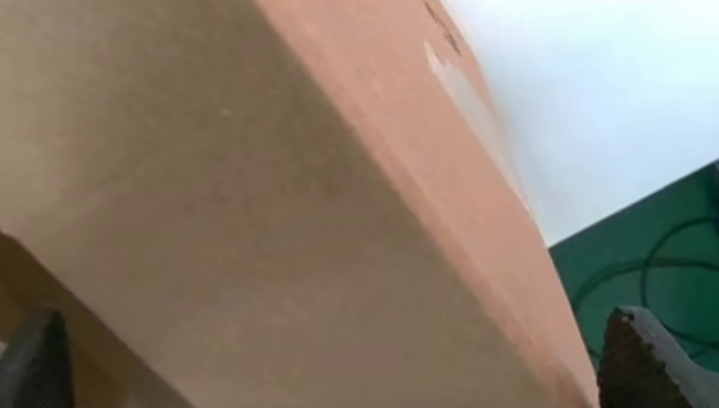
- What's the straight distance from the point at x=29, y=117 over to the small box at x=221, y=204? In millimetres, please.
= 27
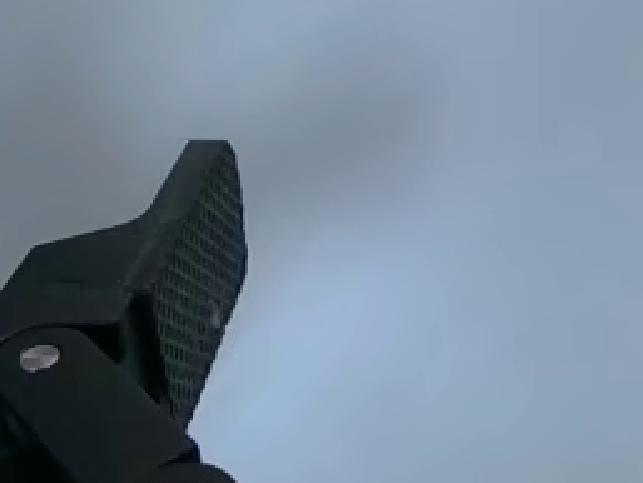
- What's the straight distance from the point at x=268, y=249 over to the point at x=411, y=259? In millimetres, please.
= 45
